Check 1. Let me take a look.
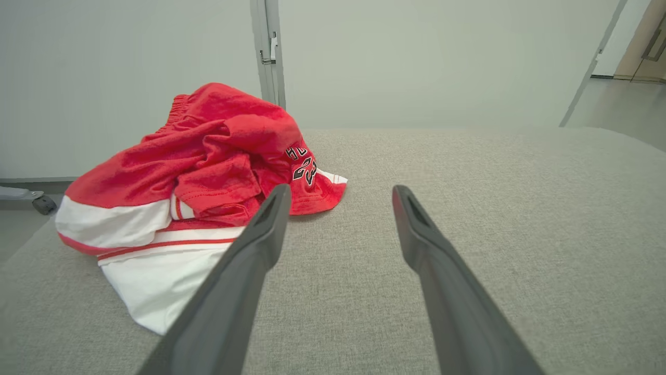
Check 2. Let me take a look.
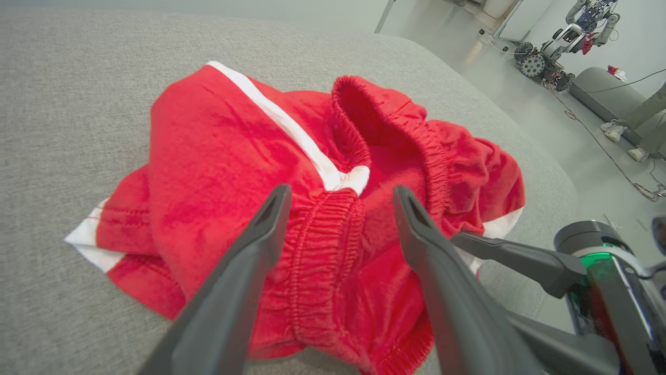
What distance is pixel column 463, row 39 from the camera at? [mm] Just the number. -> 2519
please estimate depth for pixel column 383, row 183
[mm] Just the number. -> 138
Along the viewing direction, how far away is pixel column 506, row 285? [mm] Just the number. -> 233
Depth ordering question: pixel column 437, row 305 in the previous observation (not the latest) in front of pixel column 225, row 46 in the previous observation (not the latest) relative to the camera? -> yes
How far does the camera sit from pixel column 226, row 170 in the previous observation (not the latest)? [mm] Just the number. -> 213
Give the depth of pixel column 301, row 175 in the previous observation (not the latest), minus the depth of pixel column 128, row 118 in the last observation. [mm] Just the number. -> 104
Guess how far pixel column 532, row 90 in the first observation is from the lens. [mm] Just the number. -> 751
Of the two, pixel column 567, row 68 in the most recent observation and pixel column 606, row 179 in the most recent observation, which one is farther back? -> pixel column 567, row 68 in the most recent observation
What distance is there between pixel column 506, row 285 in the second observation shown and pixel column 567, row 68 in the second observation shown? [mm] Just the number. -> 3362
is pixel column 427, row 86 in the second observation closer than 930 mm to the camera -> yes
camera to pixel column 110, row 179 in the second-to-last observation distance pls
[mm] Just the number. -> 181
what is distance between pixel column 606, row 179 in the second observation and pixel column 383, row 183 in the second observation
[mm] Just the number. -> 2321
